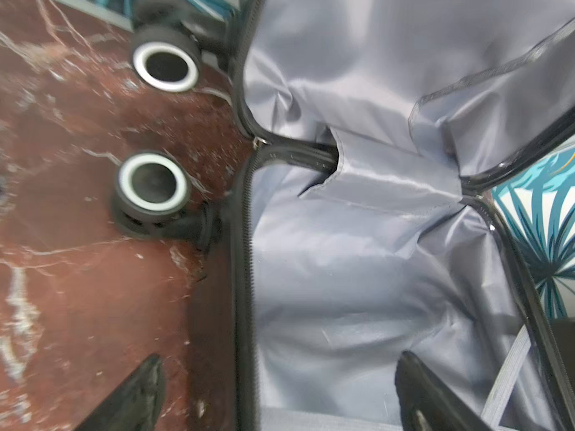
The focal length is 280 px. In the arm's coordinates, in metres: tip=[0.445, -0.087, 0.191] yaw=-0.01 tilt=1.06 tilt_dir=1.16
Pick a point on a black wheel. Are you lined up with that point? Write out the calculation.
Black wheel: pixel (165, 53)
Spot straight below the gripper: (158, 359)
Error right in the picture ≈ -0.052 m (as if seen from straight overhead; perspective puts the point's pixel right of the landing spot)
Error up in the picture ≈ 0.193 m
Picture right, in the arm's axes = (cos(yaw), sin(yaw)) = (cos(-0.01), sin(-0.01)) = (1.000, -0.010)
Picture up, in the arm's axes = (-sin(yaw), cos(yaw)) = (0.010, 1.000)
Move = error right × picture right + error up × picture up = -0.052 × (1.000, -0.010) + 0.193 × (0.010, 1.000) = (-0.050, 0.194) m
New position = tip + move = (0.445, -0.087) + (-0.050, 0.194) = (0.395, 0.107) m
Distance to move = √((-0.050)² + 0.194²) = 0.200 m
Lined up (within 0.02 m)? 0.200 ≥ 0.02, so no
